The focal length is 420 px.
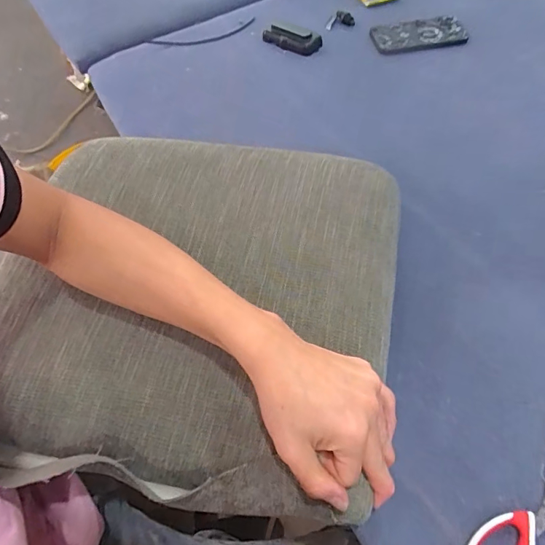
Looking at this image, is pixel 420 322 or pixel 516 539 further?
pixel 420 322

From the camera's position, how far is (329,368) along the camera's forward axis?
33.4cm

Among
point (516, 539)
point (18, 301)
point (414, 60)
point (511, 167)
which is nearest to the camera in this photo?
point (516, 539)

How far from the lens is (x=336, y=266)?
0.414m

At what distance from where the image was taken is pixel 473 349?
43.4 cm

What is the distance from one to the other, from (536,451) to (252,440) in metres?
0.259

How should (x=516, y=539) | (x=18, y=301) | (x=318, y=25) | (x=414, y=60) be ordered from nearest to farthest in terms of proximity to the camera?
(x=516, y=539) → (x=18, y=301) → (x=414, y=60) → (x=318, y=25)

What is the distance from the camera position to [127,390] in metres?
0.394

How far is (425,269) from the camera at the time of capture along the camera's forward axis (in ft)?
1.600

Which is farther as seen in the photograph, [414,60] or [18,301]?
[414,60]

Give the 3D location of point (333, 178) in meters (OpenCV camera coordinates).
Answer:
(0.070, -0.108, 0.469)

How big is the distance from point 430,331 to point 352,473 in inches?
7.56

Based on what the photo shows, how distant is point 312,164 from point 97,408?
1.114 ft

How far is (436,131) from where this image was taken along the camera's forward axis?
576mm

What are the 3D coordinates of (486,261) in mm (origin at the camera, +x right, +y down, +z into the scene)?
(255, -13, 488)

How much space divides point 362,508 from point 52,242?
1.163 feet

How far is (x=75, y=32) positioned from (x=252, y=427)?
89.4 cm

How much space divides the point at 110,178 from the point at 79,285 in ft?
0.575

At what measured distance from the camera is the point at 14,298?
0.457m

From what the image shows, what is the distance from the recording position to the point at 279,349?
0.330 metres

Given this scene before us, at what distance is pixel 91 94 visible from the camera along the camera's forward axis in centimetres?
216.5

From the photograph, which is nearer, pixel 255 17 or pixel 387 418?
pixel 387 418

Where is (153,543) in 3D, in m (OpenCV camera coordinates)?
(-0.126, 0.287, 0.461)
